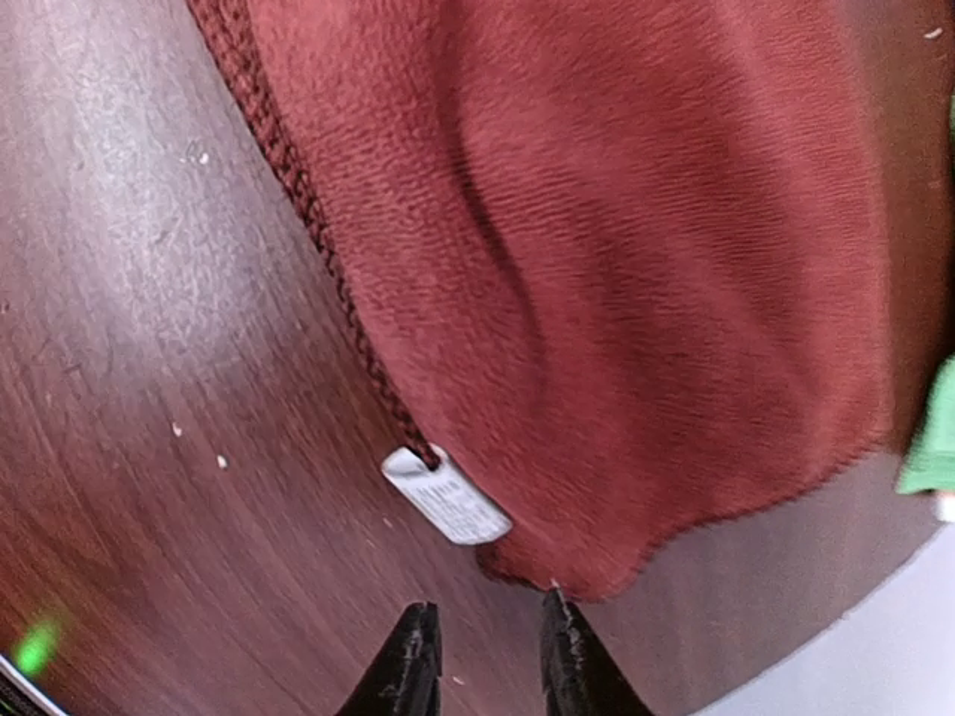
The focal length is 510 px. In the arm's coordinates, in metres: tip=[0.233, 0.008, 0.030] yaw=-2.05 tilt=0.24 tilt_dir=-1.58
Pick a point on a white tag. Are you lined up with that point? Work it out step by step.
White tag: at (448, 497)
Going straight down, the gripper lands at: (468, 548)
Offset right in the image ≈ -0.004 m
Offset up in the image ≈ 0.017 m
Image right, in the arm's axes = (cos(yaw), sin(yaw)) = (cos(-2.05), sin(-2.05)) = (-0.461, -0.887)
Image up, in the arm's axes = (-sin(yaw), cos(yaw)) = (0.887, -0.461)
Move = offset right * image right + offset up * image up = -0.004 * (-0.461, -0.887) + 0.017 * (0.887, -0.461) = (0.017, -0.004) m
New position = tip + move = (0.233, 0.008) + (0.017, -0.004) = (0.250, 0.004) m
Length of the move = sqrt(0.017^2 + (-0.004)^2) = 0.017 m
Lined up (within 0.02 m)? 0.017 < 0.02, so yes
